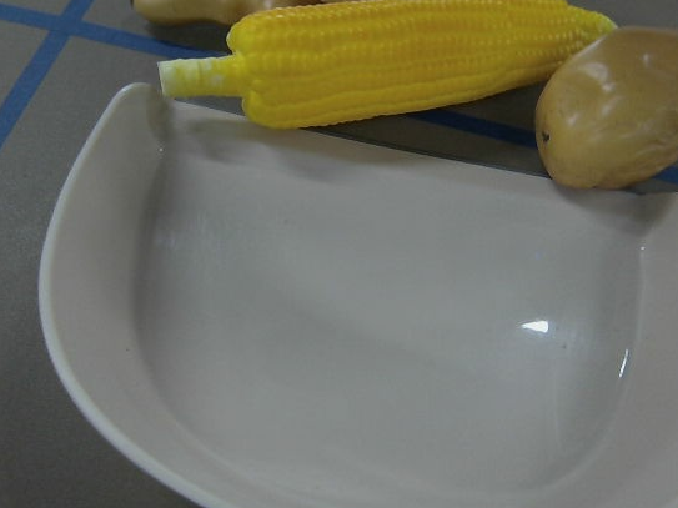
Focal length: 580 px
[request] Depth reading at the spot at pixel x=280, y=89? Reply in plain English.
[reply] Close to 9.0 inches.
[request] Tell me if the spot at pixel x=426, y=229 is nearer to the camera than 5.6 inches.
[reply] No.
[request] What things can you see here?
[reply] There is an empty white container, a yellow ear of corn, a tan potato-like item and part of another tan item, all on a grey surface with blue lines.
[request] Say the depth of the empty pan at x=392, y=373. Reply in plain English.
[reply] The camera is 8.4 inches from the empty pan at x=392, y=373.
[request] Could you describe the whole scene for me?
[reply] A glossy white container with curved walls fills most of the view, and there is nothing inside it. Beyond its straight far edge lie a yellow ear of corn, a shiny tan potato-like item to the right, and part of another tan item at the top. Everything is on a dark grey surface marked with blue lines.
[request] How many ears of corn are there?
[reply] There is one ear of corn.
